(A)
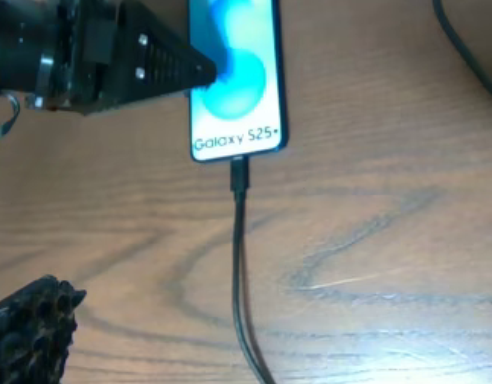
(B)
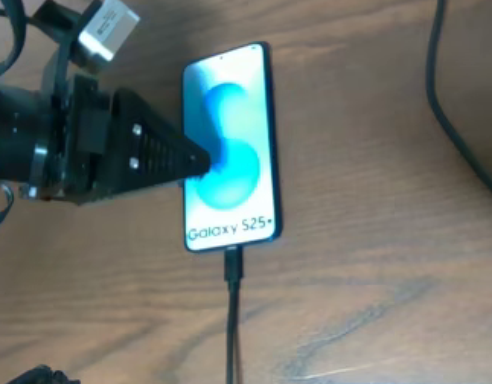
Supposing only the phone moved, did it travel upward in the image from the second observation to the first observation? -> Yes
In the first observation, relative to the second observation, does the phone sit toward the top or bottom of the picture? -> Top
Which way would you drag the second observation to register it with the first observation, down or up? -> Up
